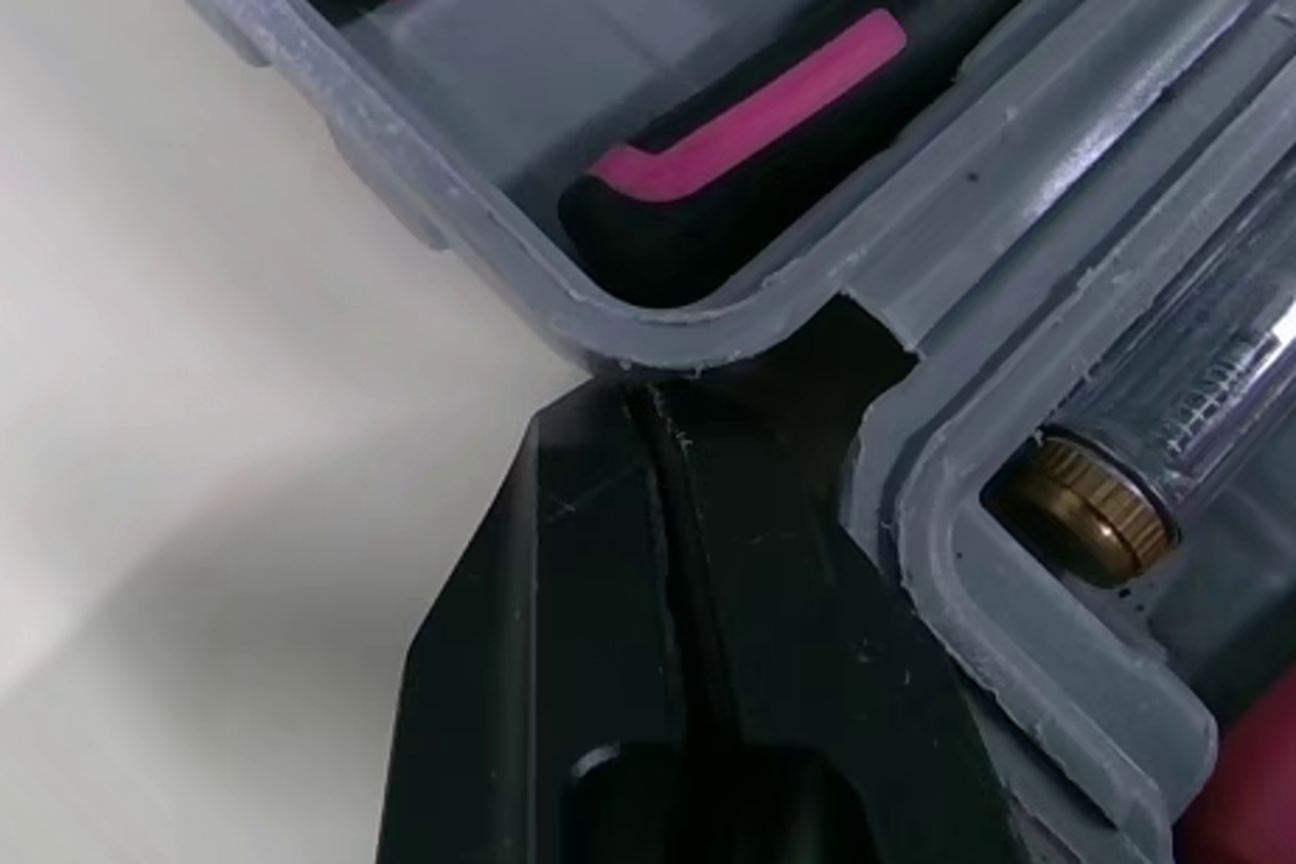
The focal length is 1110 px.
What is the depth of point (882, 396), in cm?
7.6
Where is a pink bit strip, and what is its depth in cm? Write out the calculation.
Position in the image: (795, 96)
Opposite edges: (620, 189), (904, 38)
Size in pixels = sqrt((904 - 620)^2 + (189 - 38)^2) = 322 px
Real size ≈ 2.6 cm
Distance from the camera = focal length * real size / size in pixels = 1110 * 2.6 / 322 = 9.0 cm
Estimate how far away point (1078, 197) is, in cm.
8.0
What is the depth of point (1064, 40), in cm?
8.2
